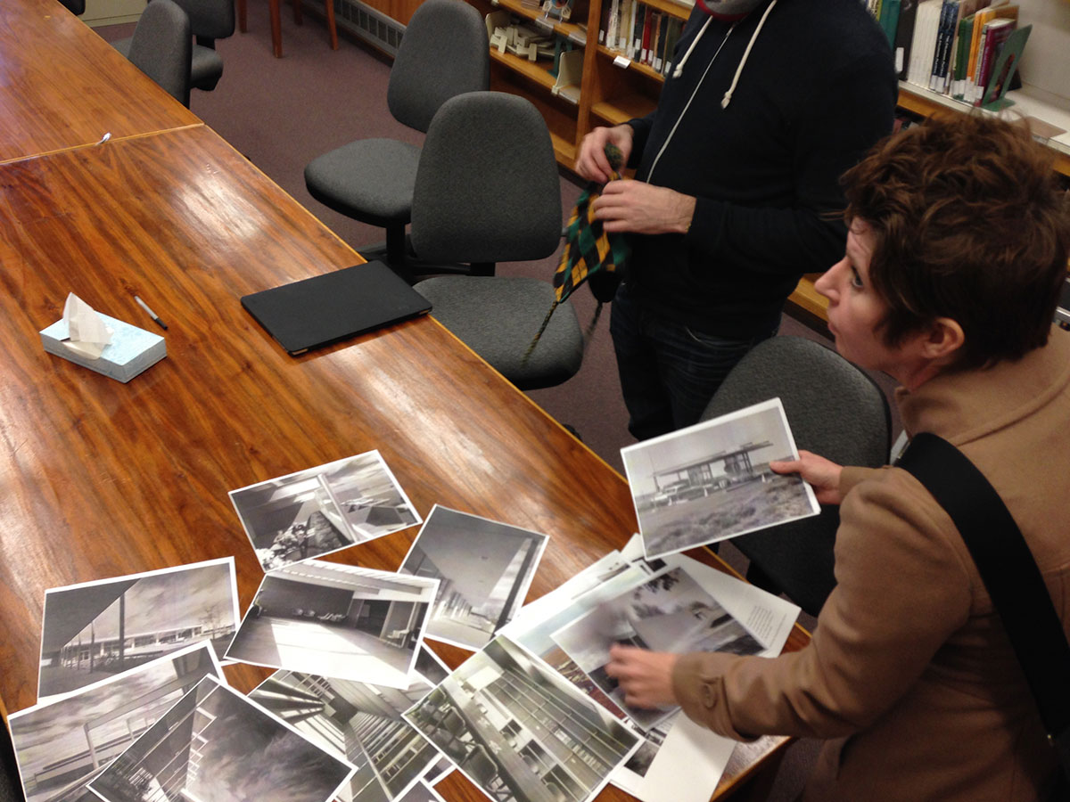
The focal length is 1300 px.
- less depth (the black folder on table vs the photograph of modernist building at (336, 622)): The photograph of modernist building.
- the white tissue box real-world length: 0.7 feet.
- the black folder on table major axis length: 1.0 feet.
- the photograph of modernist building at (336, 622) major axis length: 0.9 feet.
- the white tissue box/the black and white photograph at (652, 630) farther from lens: The white tissue box.
